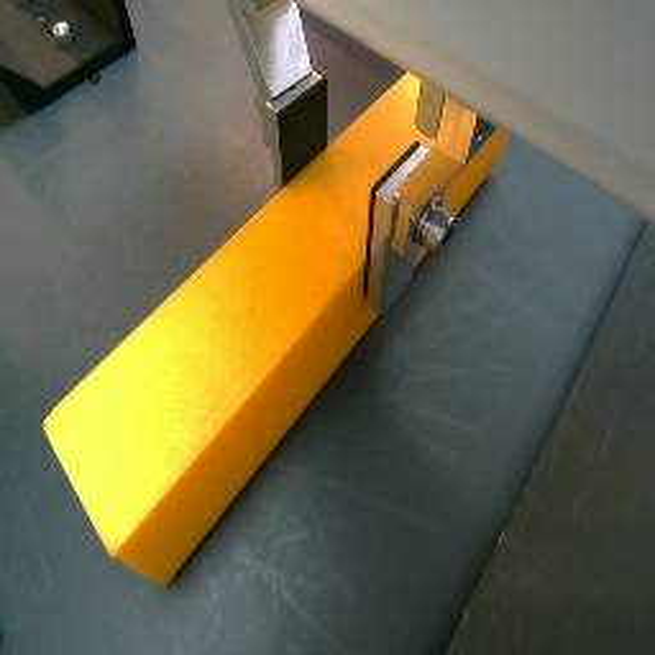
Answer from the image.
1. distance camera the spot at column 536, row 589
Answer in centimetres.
About 10.9 centimetres.
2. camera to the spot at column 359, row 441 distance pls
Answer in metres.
About 0.146 metres.
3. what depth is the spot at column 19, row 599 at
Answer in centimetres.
About 12.5 centimetres.
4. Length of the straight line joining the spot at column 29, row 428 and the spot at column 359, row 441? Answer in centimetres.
About 12.2 centimetres.
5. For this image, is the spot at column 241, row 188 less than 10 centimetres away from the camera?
Nope.
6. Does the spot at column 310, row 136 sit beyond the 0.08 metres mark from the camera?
Yep.
